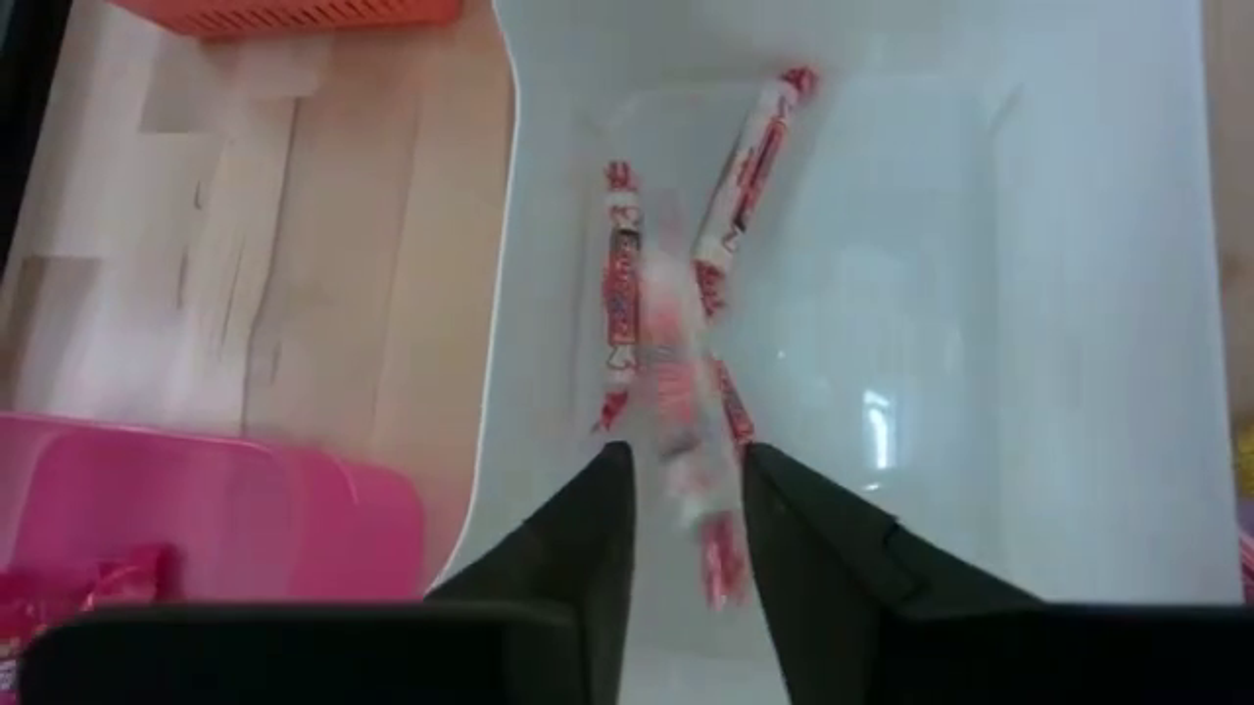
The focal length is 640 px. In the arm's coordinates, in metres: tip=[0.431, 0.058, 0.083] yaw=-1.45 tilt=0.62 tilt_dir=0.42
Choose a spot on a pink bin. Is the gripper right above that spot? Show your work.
Pink bin: at (89, 472)
Going straight down, the gripper lands at: (726, 486)
Error right in the picture ≈ -0.239 m
Error up in the picture ≈ 0.008 m
Picture right, in the arm's axes = (cos(yaw), sin(yaw)) = (cos(-1.45), sin(-1.45)) = (0.121, -0.993)
Picture up, in the arm's axes = (-sin(yaw), cos(yaw)) = (0.993, 0.121)
Move = error right * picture right + error up * picture up = -0.239 * (0.121, -0.993) + 0.008 * (0.993, 0.121) = (-0.021, 0.238) m
Goal = tip + move = (0.431, 0.058) + (-0.021, 0.238) = (0.410, 0.296) m
Distance to move = sqrt((-0.021)^2 + 0.238^2) = 0.239 m
Lined up (within 0.02 m)? 0.239 >= 0.02, so no
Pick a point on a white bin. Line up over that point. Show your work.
White bin: at (976, 281)
Going straight down, the gripper lands at: (726, 486)
Error right in the picture ≈ 0.074 m
Error up in the picture ≈ 0.056 m
Picture right, in the arm's axes = (cos(yaw), sin(yaw)) = (cos(-1.45), sin(-1.45)) = (0.121, -0.993)
Picture up, in the arm's axes = (-sin(yaw), cos(yaw)) = (0.993, 0.121)
Move = error right * picture right + error up * picture up = 0.074 * (0.121, -0.993) + 0.056 * (0.993, 0.121) = (0.065, -0.067) m
Goal = tip + move = (0.431, 0.058) + (0.065, -0.067) = (0.496, -0.009) m
Distance to move = sqrt(0.065^2 + (-0.067)^2) = 0.093 m
Lined up already (within 0.02 m)? 0.093 >= 0.02, so no
